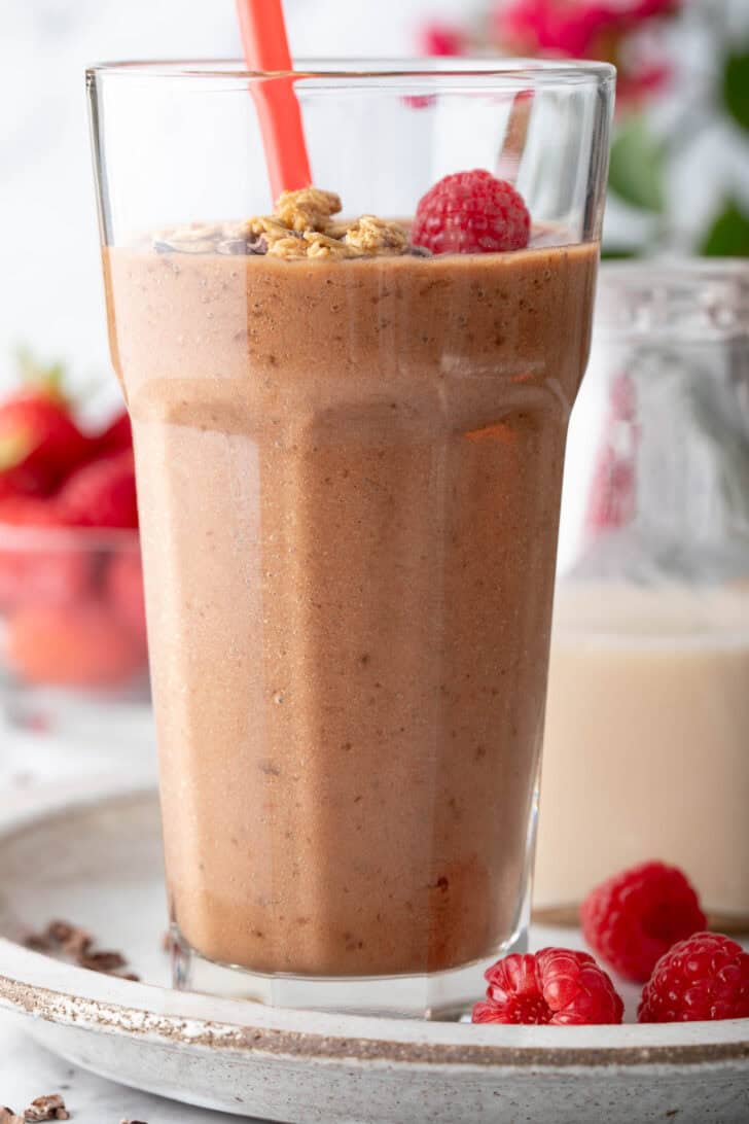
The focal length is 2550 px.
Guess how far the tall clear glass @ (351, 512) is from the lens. Looks like 15.9 inches.
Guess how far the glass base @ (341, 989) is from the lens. Looks like 16.5 inches.
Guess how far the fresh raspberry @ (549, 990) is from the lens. Looks like 15.8 inches.
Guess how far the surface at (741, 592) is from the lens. Looks like 20.1 inches.
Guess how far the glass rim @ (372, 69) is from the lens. Looks like 17.0 inches.
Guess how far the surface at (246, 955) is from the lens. Looks like 16.8 inches.
